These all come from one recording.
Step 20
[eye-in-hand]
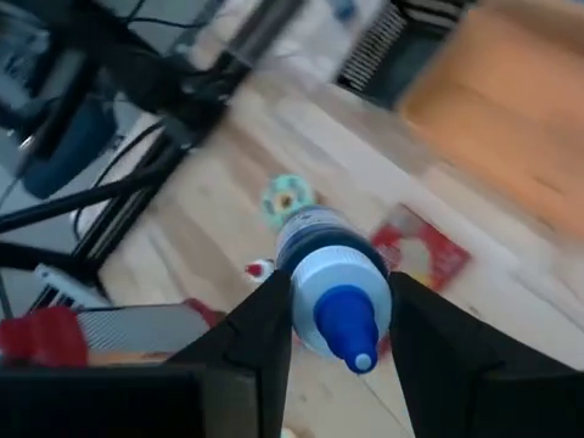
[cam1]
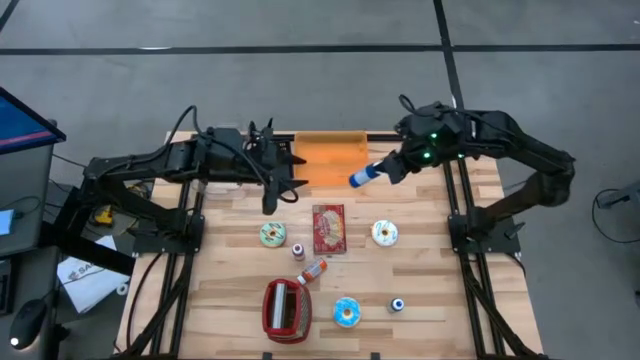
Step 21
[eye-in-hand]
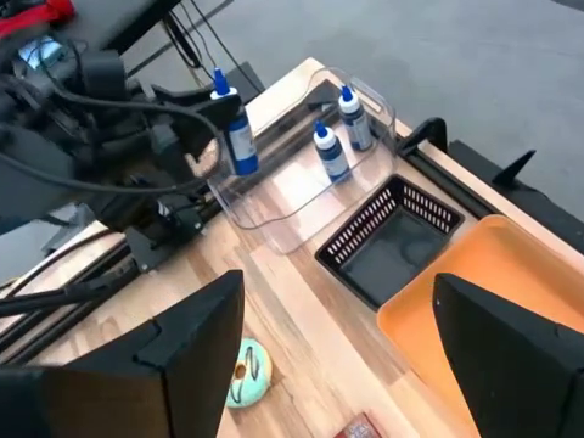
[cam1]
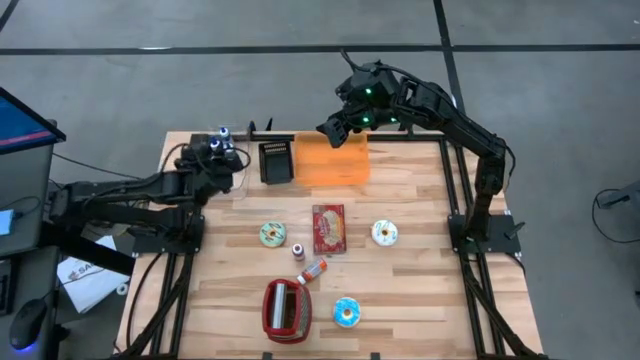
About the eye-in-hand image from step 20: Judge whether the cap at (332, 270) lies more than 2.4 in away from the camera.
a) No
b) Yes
b
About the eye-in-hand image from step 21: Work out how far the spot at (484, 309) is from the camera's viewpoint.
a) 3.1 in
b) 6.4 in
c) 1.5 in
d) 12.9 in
a
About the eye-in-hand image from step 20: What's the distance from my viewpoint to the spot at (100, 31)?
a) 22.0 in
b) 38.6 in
a
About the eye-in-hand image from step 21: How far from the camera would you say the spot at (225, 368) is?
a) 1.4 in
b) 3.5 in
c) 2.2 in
b
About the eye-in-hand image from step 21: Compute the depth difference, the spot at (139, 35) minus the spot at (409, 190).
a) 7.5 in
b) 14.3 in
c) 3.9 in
b
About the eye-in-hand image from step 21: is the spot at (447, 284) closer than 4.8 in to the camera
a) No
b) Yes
b
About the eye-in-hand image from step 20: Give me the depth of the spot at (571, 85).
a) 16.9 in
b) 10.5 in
a
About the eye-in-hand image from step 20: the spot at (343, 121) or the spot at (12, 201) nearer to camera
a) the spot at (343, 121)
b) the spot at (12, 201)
a
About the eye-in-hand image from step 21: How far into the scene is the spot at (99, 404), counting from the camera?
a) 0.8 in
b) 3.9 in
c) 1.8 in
c
